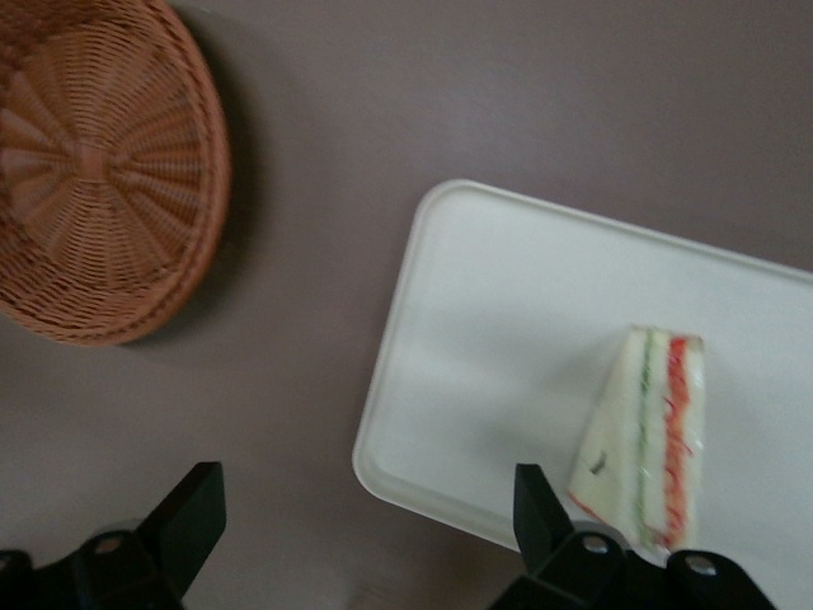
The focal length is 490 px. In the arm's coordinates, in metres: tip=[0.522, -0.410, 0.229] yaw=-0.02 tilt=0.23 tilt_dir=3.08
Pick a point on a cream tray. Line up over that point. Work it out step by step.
Cream tray: at (508, 319)
Going straight down, the gripper lands at: (459, 334)
Error right in the image: about 0.037 m
Error up in the image: about 0.013 m
Image right, in the arm's axes = (cos(yaw), sin(yaw)) = (cos(-0.02), sin(-0.02)) = (1.000, -0.020)
Image up, in the arm's axes = (-sin(yaw), cos(yaw)) = (0.020, 1.000)
Move = error right * image right + error up * image up = 0.037 * (1.000, -0.020) + 0.013 * (0.020, 1.000) = (0.037, 0.012) m
New position = tip + move = (0.522, -0.410) + (0.037, 0.012) = (0.559, -0.398) m
Length of the move = sqrt(0.037^2 + 0.012^2) = 0.039 m
Lined up already (within 0.02 m)? 0.039 >= 0.02, so no
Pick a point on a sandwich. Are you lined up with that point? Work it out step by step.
Sandwich: at (642, 439)
Going straight down, the gripper lands at: (459, 334)
Error right in the image: about 0.124 m
Error up in the image: about -0.055 m
Image right, in the arm's axes = (cos(yaw), sin(yaw)) = (cos(-0.02), sin(-0.02)) = (1.000, -0.020)
Image up, in the arm's axes = (-sin(yaw), cos(yaw)) = (0.020, 1.000)
Move = error right * image right + error up * image up = 0.124 * (1.000, -0.020) + (-0.055) * (0.020, 1.000) = (0.123, -0.057) m
New position = tip + move = (0.522, -0.410) + (0.123, -0.057) = (0.645, -0.467) m
Length of the move = sqrt(0.123^2 + (-0.057)^2) = 0.136 m
Lined up (within 0.02 m)? 0.136 >= 0.02, so no
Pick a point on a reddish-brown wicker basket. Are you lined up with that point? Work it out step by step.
Reddish-brown wicker basket: at (89, 167)
Going straight down, the gripper lands at: (459, 334)
Error right in the image: about -0.317 m
Error up in the image: about 0.138 m
Image right, in the arm's axes = (cos(yaw), sin(yaw)) = (cos(-0.02), sin(-0.02)) = (1.000, -0.020)
Image up, in the arm's axes = (-sin(yaw), cos(yaw)) = (0.020, 1.000)
Move = error right * image right + error up * image up = -0.317 * (1.000, -0.020) + 0.138 * (0.020, 1.000) = (-0.314, 0.144) m
New position = tip + move = (0.522, -0.410) + (-0.314, 0.144) = (0.208, -0.266) m
Length of the move = sqrt((-0.314)^2 + 0.144^2) = 0.345 m
Lined up (within 0.02 m)? 0.345 >= 0.02, so no
